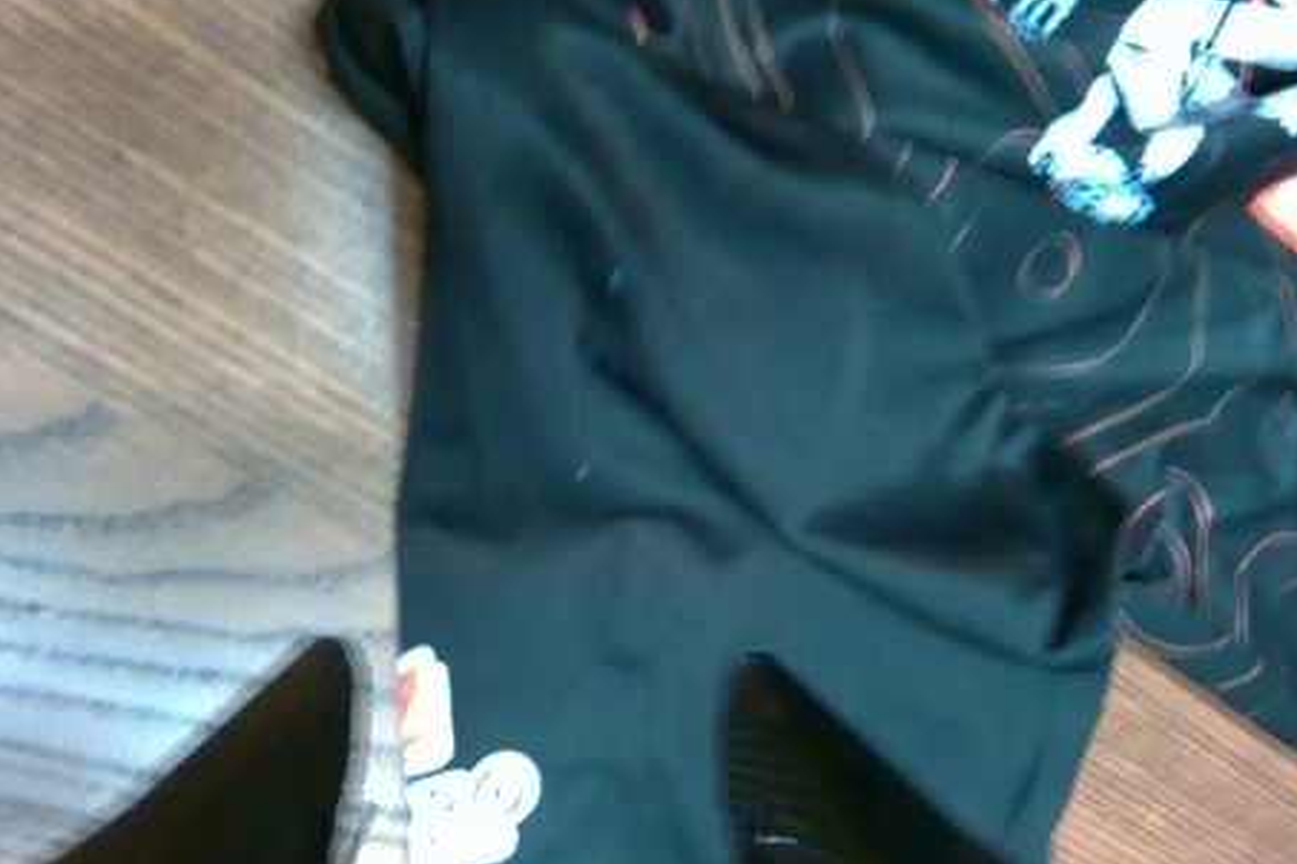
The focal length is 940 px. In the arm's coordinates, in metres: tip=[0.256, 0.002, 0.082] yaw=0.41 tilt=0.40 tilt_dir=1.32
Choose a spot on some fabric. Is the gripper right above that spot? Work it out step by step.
Fabric: at (942, 357)
Where the gripper would land: (426, 469)
Offset right in the picture: about 0.108 m
Offset up in the picture: about 0.021 m
Picture right, in the arm's axes = (cos(yaw), sin(yaw)) = (cos(0.41), sin(0.41)) = (0.917, 0.399)
Picture up, in the arm's axes = (-sin(yaw), cos(yaw)) = (-0.399, 0.917)
Move = offset right * picture right + offset up * picture up = 0.108 * (0.917, 0.399) + 0.021 * (-0.399, 0.917) = (0.091, 0.062) m
New position = tip + move = (0.256, 0.002) + (0.091, 0.062) = (0.347, 0.064) m
Distance to move = sqrt(0.091^2 + 0.062^2) = 0.110 m
Lined up (within 0.02 m)? 0.110 >= 0.02, so no
